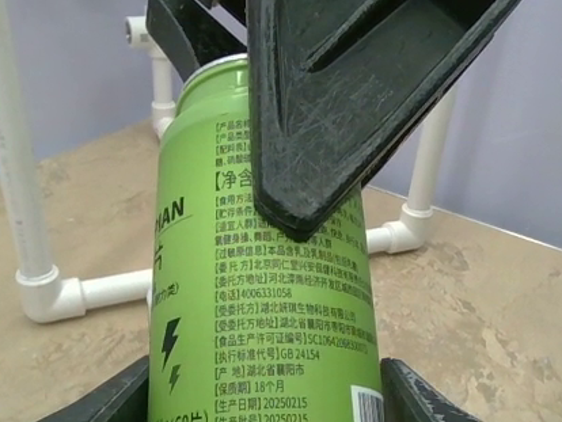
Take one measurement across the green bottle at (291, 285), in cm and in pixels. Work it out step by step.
Actual size ≈ 4.6 cm
Endpoints: (152, 294), (369, 281)
Size in the image = √((369 - 152)² + (294 - 281)²) = 217 px
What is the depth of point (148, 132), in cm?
85.1
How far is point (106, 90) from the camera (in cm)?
82.4
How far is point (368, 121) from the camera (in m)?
0.13
